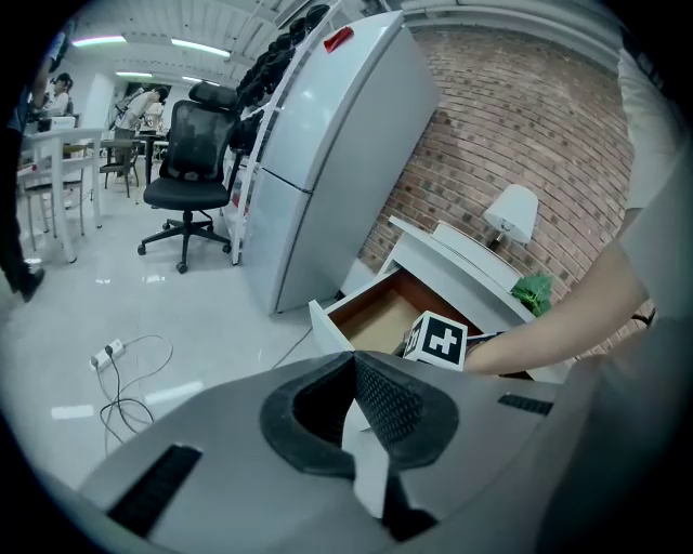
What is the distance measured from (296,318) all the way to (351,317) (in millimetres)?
612

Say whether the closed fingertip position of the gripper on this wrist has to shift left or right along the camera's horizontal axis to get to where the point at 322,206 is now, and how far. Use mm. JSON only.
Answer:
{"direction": "left", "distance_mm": 115}

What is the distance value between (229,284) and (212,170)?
88.9 cm

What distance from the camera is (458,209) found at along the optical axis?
0.71 meters

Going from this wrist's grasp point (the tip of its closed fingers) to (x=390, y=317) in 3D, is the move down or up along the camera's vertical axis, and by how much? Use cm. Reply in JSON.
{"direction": "down", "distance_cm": 6.6}

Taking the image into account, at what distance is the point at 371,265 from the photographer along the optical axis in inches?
42.60

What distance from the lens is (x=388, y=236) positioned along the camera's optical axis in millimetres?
986

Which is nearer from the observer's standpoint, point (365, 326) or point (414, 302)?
point (365, 326)

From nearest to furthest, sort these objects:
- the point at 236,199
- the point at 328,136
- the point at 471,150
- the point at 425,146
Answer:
1. the point at 328,136
2. the point at 471,150
3. the point at 425,146
4. the point at 236,199

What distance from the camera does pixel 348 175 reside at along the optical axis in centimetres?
61.5

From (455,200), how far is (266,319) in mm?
1196

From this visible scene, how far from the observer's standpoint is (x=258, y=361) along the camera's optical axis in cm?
64.0

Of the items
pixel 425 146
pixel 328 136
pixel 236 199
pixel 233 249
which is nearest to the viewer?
pixel 328 136

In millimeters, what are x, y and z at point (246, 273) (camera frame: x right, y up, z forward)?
(-676, 12, 983)

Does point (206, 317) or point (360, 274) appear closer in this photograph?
point (206, 317)

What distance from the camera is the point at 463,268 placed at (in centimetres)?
25.3

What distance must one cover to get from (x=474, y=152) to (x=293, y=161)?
890 millimetres

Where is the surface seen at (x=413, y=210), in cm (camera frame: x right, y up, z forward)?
(37.2, 37.2, 86.9)

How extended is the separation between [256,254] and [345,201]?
56.6cm

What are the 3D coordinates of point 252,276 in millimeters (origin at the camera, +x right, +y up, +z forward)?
(-574, -9, 902)

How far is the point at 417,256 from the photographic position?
360 mm

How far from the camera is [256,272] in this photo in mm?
859

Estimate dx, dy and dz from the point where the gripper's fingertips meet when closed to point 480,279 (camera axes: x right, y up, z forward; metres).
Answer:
(0.219, 0.045, 0.127)

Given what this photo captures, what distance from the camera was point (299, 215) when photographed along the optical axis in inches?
23.40

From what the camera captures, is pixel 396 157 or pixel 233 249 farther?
pixel 233 249

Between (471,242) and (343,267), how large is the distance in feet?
2.69

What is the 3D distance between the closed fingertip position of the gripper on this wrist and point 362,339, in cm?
30.0
